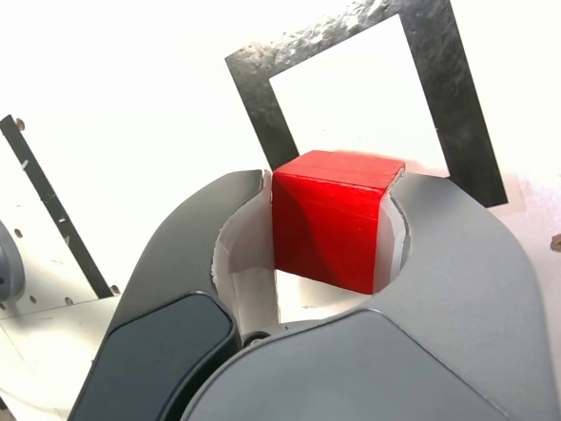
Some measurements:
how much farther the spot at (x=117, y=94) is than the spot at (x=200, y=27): 3 centimetres
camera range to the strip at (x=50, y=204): 27 centimetres
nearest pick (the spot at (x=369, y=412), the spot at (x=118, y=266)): the spot at (x=369, y=412)
